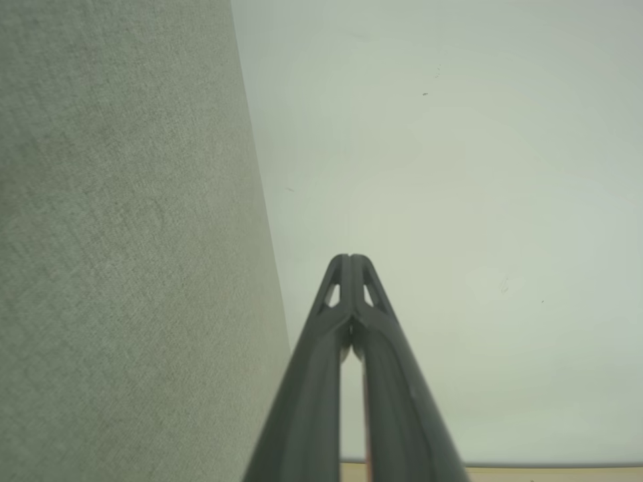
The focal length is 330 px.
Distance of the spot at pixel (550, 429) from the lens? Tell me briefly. Its depth is about 98.7cm.
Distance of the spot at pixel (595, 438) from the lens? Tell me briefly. Its depth is about 89.3cm.
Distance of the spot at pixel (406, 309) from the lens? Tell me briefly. Its depth is about 77.4cm.
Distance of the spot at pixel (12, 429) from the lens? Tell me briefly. Its depth is about 12.4cm.
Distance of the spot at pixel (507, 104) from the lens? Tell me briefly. Its depth is about 51.1cm.
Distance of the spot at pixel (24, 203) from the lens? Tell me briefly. Its depth is about 12.2cm.
